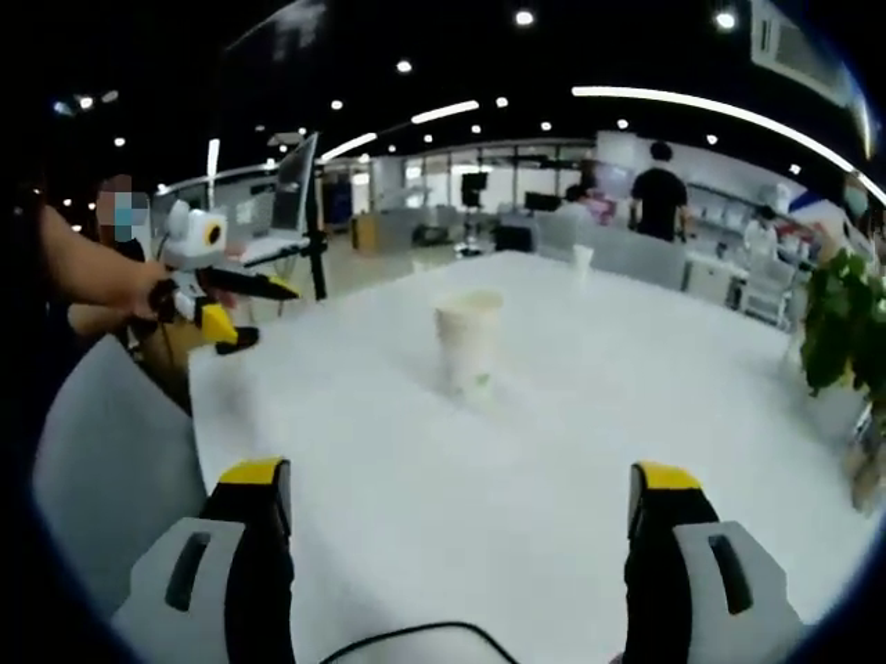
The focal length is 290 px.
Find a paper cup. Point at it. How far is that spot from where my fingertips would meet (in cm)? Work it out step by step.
Where the fingertips would meet: pixel (479, 457), depth: about 12.8 cm
Paper cup: pixel (468, 314), depth: about 28.9 cm
Forward = object depth - fingertip depth = 28.9 - 12.8 = 16.1 cm
Right of the fingertips: about 0.2 cm
Down from the fingertips: about -7.8 cm
Straight-line distance = sqrt(forward^2 + right^2 + down^2) = sqrt(16.1^2 + 0.2^2 + (-7.8)^2) = 17.9 cm
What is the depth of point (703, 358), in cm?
40.0
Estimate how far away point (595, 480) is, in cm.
22.0
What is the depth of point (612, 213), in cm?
265.2
